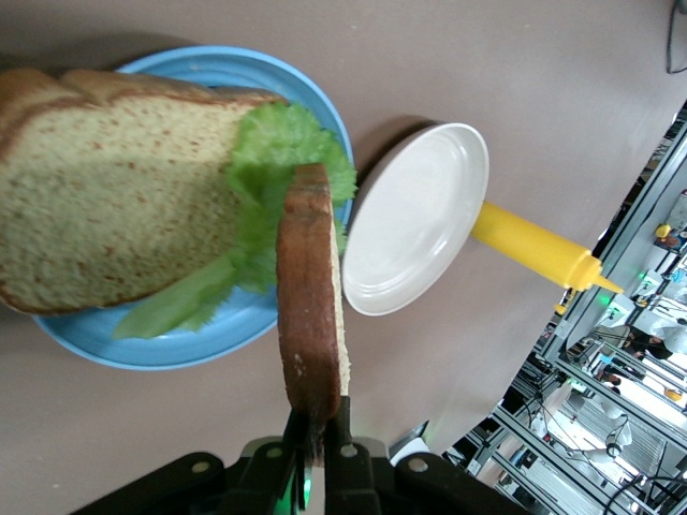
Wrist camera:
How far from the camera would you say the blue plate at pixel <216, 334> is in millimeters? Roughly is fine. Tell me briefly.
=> Somewhere near 284 mm.
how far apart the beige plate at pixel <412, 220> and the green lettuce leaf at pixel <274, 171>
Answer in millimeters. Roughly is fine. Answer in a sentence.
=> My estimate is 250 mm.
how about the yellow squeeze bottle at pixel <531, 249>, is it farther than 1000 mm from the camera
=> no
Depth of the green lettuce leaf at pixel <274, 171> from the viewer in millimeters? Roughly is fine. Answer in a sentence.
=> It's about 194 mm away.
